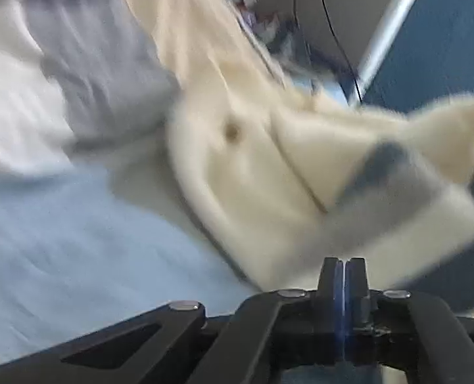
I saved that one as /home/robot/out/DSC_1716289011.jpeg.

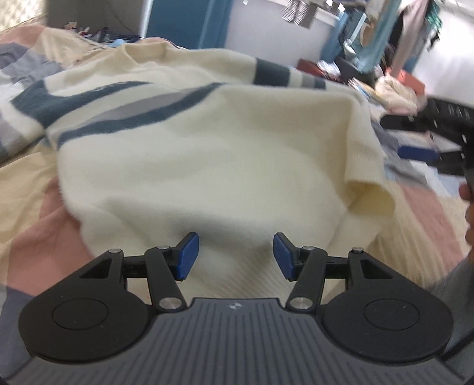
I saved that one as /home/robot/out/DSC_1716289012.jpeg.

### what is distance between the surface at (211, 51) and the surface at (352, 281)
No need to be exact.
Roughly 592 millimetres

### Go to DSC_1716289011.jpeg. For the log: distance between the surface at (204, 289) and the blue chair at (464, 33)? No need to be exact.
Roughly 1138 millimetres

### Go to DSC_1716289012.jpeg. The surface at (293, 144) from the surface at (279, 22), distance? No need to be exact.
Roughly 2222 millimetres

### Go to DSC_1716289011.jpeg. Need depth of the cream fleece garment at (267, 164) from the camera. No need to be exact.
Roughly 411 millimetres

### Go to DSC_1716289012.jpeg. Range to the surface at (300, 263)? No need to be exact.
Roughly 99 millimetres

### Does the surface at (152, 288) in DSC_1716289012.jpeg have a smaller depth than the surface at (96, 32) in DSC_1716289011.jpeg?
Yes

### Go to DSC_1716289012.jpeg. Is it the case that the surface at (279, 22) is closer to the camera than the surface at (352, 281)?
No

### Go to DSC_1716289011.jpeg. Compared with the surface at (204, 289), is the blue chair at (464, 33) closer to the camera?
No

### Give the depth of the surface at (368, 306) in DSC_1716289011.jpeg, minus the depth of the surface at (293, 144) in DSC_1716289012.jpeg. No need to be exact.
-216 millimetres

